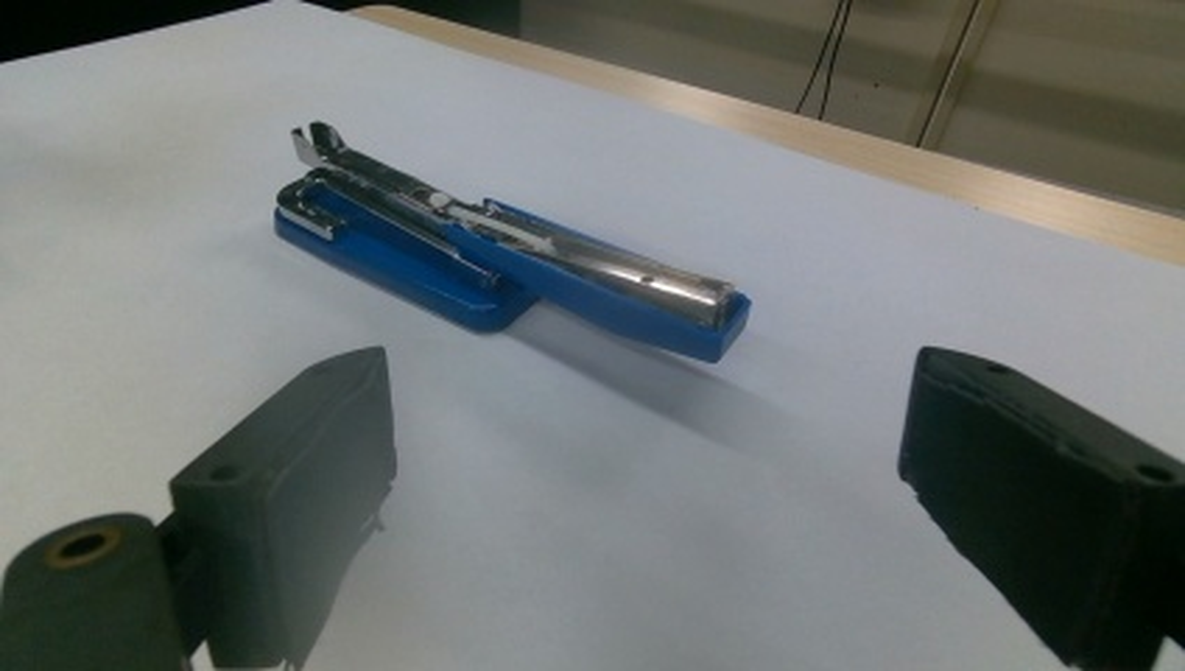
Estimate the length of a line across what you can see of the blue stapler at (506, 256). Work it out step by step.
Physical span ~ 4.8 cm
Edges: (477, 332), (524, 212)
Apparent span = sqrt((524 - 477)**2 + (332 - 212)**2) = 129 px
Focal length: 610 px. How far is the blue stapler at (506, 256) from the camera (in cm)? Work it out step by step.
Depth = focal length * physical span / apparent span = 610 * 4.8 / 129 = 22.7 cm
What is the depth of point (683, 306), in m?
0.184
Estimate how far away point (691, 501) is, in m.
0.177
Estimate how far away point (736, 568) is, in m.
0.162
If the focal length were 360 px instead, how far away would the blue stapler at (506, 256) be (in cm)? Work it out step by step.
Depth = focal length * physical span / apparent span = 360 * 4.8 / 129 = 13.4 cm
